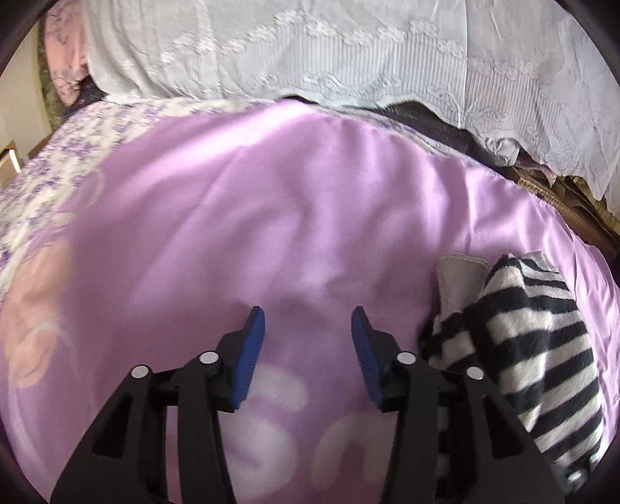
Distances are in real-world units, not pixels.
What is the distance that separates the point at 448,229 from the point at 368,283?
11.0 centimetres

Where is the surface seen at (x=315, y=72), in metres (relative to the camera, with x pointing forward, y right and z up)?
(0.337, 0.014, 0.325)

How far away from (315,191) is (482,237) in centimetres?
17.3

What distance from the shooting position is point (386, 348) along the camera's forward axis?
82 mm

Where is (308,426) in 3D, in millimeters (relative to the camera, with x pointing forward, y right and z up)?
(91, 0, -81)

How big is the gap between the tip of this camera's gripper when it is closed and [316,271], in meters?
0.028

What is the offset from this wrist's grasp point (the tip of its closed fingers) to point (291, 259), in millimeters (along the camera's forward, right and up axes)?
(16, -10, 31)

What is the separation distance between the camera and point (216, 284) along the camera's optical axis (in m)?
0.131

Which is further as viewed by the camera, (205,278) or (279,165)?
(279,165)

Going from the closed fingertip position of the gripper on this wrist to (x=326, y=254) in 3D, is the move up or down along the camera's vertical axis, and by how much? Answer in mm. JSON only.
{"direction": "up", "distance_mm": 35}

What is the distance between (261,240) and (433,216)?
0.148m

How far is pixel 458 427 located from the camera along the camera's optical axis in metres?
0.048

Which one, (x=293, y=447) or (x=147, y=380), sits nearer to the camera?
(x=147, y=380)

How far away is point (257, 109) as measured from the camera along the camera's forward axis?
0.243 metres

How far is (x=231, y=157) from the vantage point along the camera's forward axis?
212 millimetres

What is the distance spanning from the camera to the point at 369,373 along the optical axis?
0.079 meters

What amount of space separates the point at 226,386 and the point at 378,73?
47.3 cm

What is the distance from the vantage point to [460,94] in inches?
11.83

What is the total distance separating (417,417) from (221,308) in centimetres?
10.8

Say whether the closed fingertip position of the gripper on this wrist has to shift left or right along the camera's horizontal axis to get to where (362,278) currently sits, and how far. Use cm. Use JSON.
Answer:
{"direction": "right", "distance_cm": 3.3}

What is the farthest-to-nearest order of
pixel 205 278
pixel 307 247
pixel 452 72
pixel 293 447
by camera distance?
1. pixel 452 72
2. pixel 307 247
3. pixel 205 278
4. pixel 293 447

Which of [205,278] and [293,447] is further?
[205,278]

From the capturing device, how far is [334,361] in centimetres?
11.2

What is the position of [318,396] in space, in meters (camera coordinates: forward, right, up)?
(0.101, 0.005, -0.068)

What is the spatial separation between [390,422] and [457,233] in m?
0.169

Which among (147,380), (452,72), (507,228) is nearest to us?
(147,380)

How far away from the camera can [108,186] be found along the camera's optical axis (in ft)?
0.565
